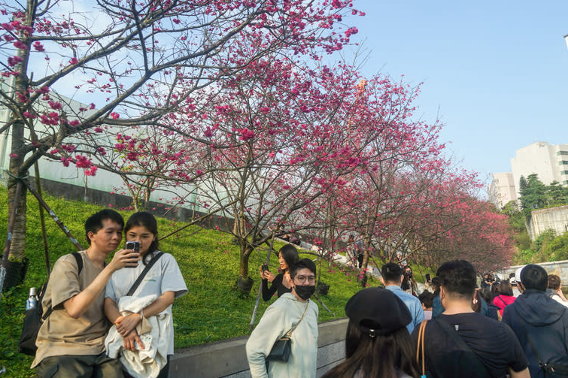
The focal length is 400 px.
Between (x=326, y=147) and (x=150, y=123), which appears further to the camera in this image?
(x=326, y=147)

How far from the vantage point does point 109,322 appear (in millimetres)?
2659

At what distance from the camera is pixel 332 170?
9.70 metres

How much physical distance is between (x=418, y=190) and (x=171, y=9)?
10664 millimetres

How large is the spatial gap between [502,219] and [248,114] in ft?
93.8

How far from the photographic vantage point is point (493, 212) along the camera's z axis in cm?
3039

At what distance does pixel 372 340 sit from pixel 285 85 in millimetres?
6487

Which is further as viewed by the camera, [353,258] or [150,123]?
[353,258]

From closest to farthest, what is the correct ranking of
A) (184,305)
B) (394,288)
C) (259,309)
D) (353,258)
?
(394,288) → (184,305) → (259,309) → (353,258)

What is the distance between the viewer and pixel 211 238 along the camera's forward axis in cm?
1307

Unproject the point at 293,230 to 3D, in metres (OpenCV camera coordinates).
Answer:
(0.17, 0.77, 7.42)

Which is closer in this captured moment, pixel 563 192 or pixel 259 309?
pixel 259 309

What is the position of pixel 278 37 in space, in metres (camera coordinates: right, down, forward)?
(-0.08, -2.42, 6.34)

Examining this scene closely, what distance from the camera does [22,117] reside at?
14.4 feet

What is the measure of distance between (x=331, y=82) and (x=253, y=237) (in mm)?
4945

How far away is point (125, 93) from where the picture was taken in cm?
536

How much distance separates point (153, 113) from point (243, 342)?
3350mm

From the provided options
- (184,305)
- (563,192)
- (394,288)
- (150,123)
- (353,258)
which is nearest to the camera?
(394,288)

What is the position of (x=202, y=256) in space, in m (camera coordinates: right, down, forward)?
(-2.15, 1.79, 10.56)

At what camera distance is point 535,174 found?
75596 mm

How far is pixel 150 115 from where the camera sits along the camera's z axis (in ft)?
18.1

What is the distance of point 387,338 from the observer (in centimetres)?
169

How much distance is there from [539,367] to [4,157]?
454 inches
